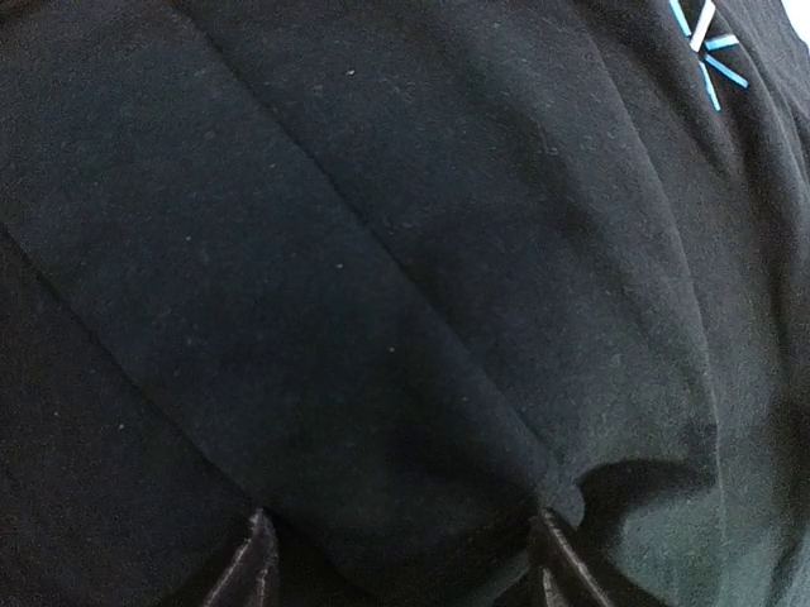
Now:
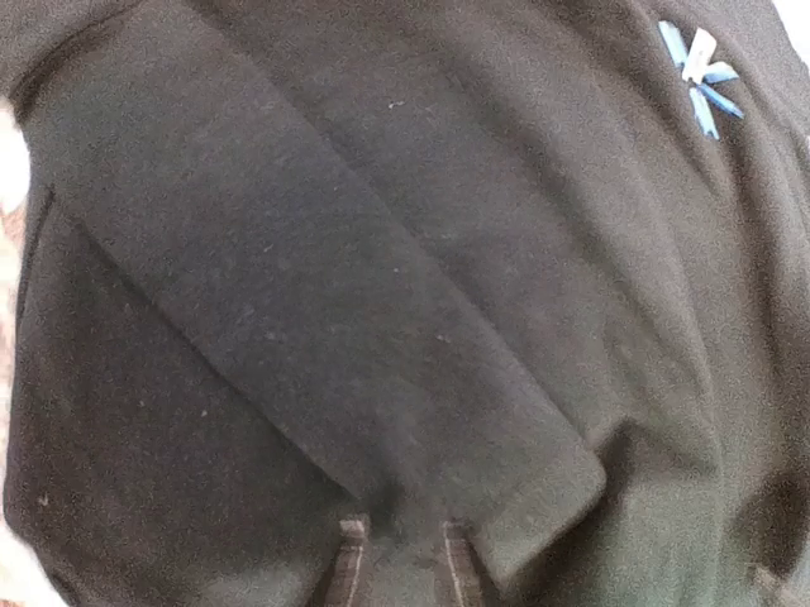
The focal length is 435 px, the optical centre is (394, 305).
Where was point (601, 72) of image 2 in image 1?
[599, 41]
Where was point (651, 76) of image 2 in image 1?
[656, 49]
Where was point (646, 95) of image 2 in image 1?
[649, 70]
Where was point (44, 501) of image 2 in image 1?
out of view
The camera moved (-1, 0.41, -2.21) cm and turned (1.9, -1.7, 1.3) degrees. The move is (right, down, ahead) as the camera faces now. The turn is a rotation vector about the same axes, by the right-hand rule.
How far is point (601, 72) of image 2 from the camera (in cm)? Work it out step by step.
In image 1: (599, 41)
Lens distortion: too large to triangulate
Depth ≈ 14.1 cm
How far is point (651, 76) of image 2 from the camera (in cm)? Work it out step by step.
In image 1: (656, 49)
Lens distortion: too large to triangulate
Depth ≈ 13.6 cm
